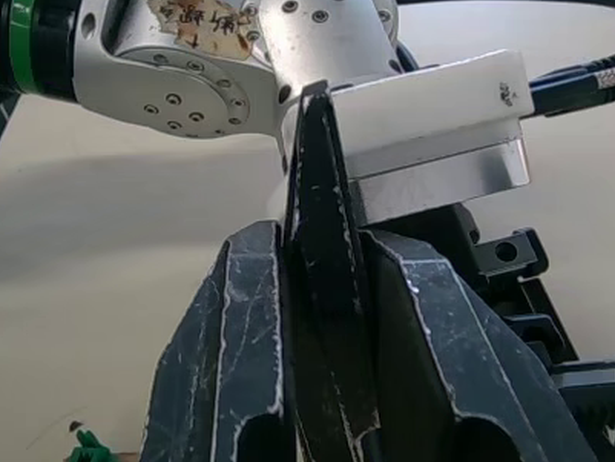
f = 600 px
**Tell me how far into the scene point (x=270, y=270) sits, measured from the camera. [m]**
It's roughly 0.077m from the lens.

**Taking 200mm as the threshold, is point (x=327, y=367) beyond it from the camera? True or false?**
False.

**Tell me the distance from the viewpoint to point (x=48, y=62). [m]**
Estimated at 0.208m.

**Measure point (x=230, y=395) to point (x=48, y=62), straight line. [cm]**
I get 18.5cm.

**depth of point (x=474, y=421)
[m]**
I'd say 0.061m.

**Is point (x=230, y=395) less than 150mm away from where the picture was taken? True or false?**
True.

